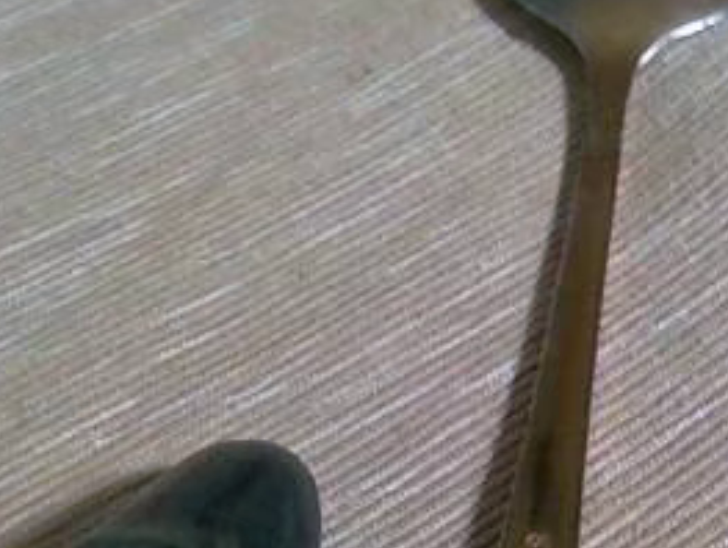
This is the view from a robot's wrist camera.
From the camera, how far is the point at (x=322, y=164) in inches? ~5.4 inches
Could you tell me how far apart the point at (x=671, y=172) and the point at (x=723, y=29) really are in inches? ~1.0 inches
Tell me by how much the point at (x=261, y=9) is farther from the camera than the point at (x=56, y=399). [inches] ~1.4 inches
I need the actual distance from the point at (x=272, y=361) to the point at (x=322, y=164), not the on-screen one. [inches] ~1.1 inches
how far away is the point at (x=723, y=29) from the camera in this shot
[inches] ~5.7 inches
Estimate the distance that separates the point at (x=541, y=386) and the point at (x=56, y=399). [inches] ~2.0 inches
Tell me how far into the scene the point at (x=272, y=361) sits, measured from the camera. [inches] ~4.8 inches
